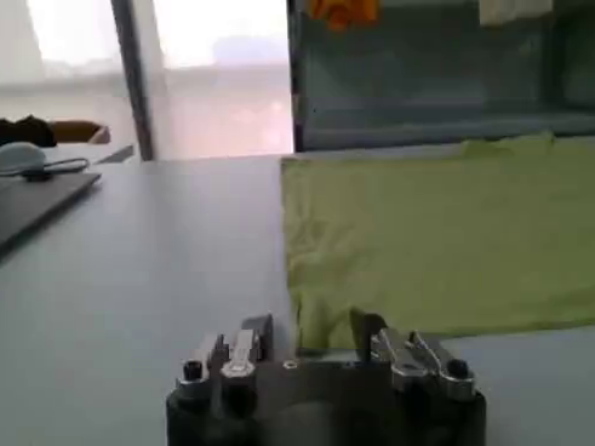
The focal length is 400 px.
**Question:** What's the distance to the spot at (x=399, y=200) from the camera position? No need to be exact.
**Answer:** 416mm

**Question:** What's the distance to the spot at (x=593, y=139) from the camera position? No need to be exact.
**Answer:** 632mm

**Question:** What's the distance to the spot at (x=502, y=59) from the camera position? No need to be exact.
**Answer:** 1463mm

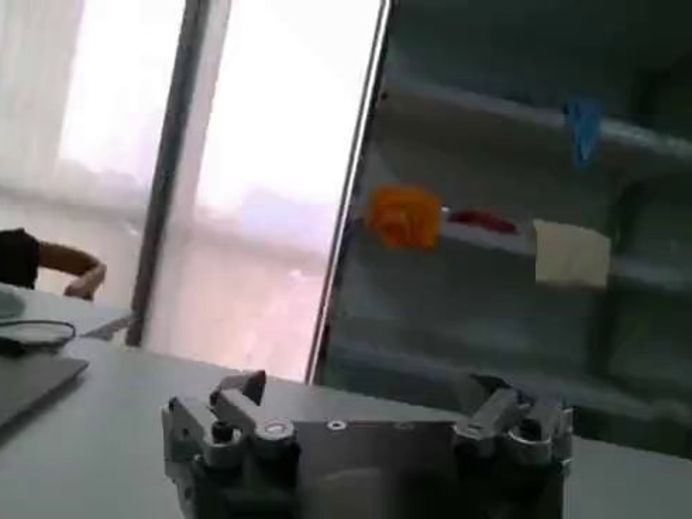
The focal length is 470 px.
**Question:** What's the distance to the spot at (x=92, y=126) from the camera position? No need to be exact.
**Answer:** 1767mm

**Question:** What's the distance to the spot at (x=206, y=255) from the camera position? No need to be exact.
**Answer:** 1770mm

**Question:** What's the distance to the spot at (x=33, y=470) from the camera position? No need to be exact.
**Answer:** 328mm

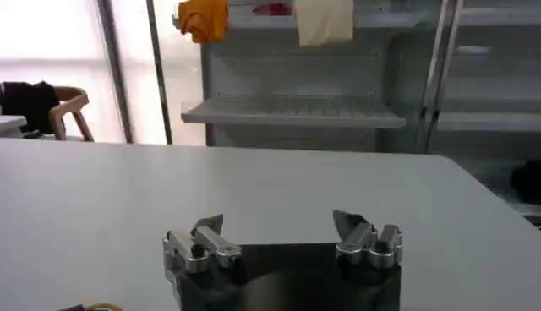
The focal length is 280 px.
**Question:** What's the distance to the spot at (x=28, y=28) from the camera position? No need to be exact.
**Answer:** 1794mm

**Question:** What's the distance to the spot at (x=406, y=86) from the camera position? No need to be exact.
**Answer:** 1266mm

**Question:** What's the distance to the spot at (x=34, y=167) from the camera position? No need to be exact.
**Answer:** 525mm

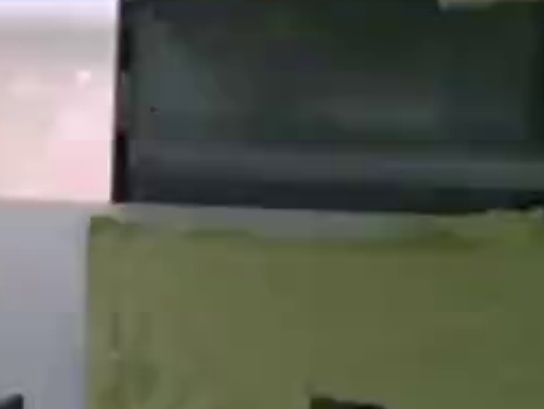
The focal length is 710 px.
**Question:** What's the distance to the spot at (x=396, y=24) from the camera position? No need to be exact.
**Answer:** 1606mm

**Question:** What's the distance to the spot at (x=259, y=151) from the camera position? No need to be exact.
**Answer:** 1267mm

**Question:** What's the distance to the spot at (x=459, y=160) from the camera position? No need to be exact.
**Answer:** 1353mm

